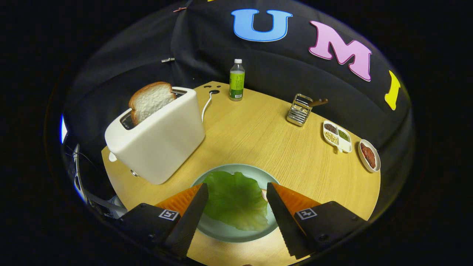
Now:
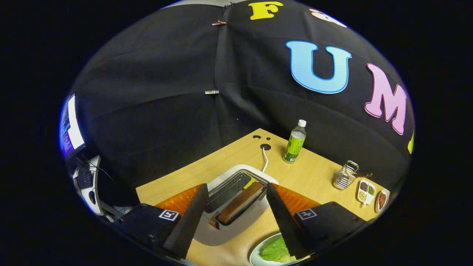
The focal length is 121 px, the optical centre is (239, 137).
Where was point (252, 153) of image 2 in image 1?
[200, 98]
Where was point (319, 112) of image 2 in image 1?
[264, 57]
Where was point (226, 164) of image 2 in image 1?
hidden
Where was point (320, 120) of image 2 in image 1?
[266, 64]
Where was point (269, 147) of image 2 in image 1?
[217, 91]
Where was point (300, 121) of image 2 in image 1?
[236, 60]
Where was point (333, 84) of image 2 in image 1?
[273, 34]
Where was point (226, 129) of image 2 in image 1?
hidden
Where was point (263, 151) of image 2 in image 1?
[210, 95]
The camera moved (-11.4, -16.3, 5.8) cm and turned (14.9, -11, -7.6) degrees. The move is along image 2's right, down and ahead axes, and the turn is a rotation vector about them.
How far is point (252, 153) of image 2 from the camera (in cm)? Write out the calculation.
Same point in image 1: (200, 98)
Lens distortion: too large to triangulate
Estimated depth ≈ 53.6 cm
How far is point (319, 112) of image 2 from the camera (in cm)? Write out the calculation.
Same point in image 1: (264, 57)
Lens distortion: too large to triangulate
Estimated depth ≈ 48.5 cm
